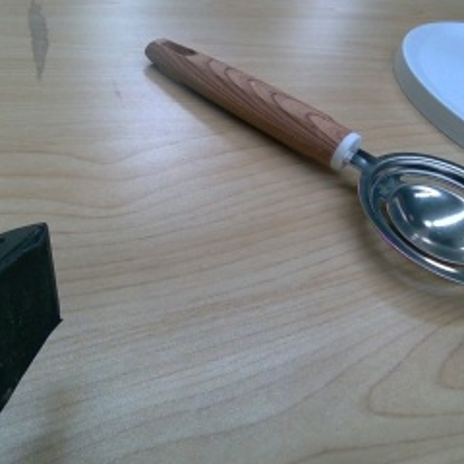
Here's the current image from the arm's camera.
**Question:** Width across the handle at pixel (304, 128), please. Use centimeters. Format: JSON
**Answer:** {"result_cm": 1.8}

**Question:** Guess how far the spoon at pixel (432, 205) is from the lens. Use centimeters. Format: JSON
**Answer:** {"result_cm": 16.8}

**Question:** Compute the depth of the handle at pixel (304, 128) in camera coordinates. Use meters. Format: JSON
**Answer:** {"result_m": 0.180}

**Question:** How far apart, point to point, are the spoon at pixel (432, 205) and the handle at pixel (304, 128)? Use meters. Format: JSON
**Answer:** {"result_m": 0.061}

